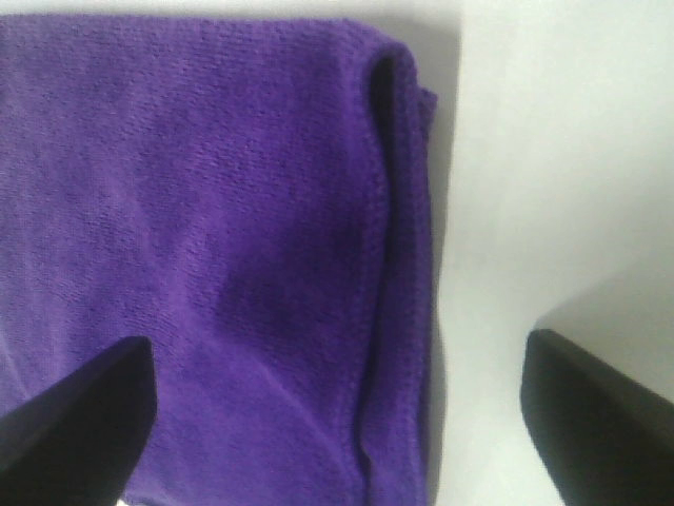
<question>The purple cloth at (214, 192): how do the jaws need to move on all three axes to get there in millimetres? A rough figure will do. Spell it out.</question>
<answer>left by twenty-eight millimetres, up by thirty-nine millimetres and forward by fourteen millimetres</answer>
